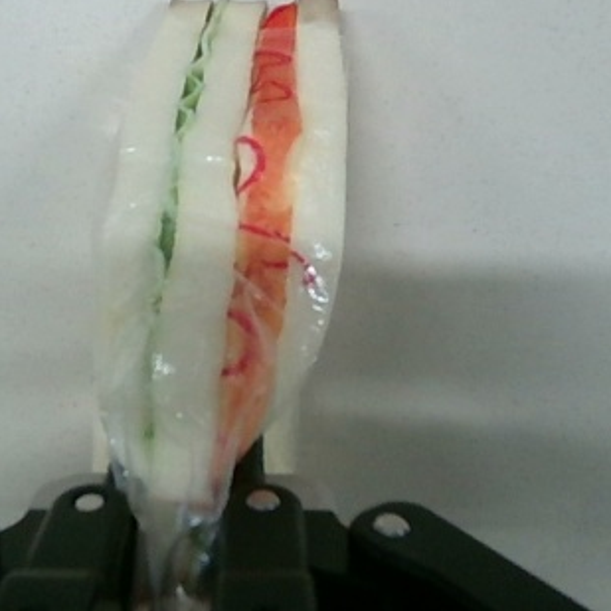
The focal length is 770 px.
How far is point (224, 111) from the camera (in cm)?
17.2
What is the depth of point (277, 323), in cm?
13.9
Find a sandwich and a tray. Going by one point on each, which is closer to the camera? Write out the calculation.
Sandwich: at (228, 246), depth: about 14.7 cm
Tray: at (610, 66), depth: about 21.3 cm
Compare the depths: 14.7 < 21.3
Closer: sandwich
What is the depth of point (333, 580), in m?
0.11
